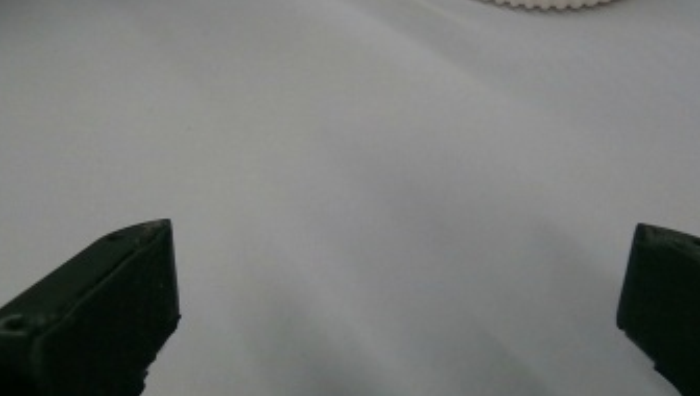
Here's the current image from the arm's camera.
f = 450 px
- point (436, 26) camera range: 0.219 metres
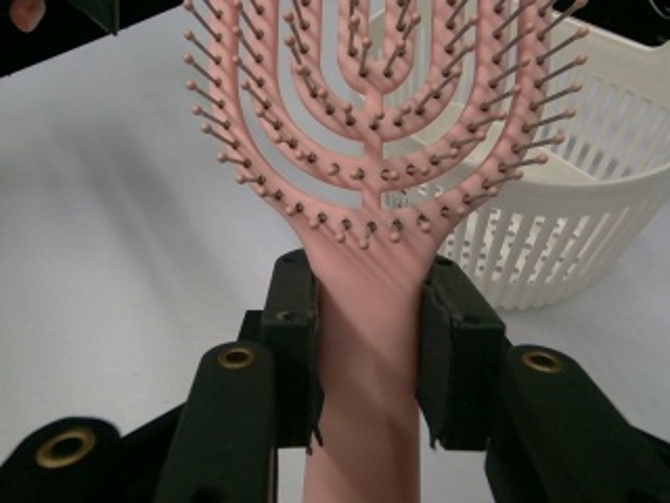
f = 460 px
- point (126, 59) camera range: 0.440 metres
